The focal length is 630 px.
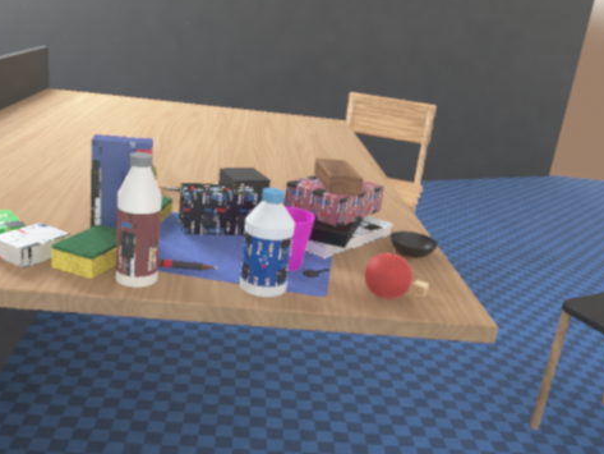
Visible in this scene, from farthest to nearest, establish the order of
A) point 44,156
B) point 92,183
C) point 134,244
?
point 44,156 → point 92,183 → point 134,244

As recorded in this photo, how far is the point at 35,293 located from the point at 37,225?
16.8cm

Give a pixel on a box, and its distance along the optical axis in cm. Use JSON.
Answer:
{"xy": [27, 244], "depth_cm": 89.3}

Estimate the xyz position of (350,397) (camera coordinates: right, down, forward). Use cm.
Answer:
(16.5, 57.6, 214.1)

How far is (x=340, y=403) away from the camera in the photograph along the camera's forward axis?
2099 millimetres

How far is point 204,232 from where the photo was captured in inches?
42.95

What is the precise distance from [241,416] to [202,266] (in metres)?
1.152

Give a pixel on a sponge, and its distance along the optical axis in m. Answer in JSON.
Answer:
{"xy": [87, 252], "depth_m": 0.878}

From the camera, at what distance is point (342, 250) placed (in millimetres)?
1100

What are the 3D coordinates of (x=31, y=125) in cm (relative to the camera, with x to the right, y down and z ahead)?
(-73.4, -27.3, 169.2)

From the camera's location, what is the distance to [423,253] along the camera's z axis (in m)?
1.095

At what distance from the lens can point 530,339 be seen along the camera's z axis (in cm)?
270.2

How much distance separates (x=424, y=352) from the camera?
8.160 feet

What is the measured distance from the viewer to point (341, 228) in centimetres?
107.2

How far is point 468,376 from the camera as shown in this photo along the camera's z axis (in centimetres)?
235.8

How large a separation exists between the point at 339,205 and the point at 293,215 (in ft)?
0.288

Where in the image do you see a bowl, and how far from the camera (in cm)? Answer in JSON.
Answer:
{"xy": [415, 242], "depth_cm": 115.9}

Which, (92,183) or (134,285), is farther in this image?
(92,183)

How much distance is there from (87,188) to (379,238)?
590 millimetres
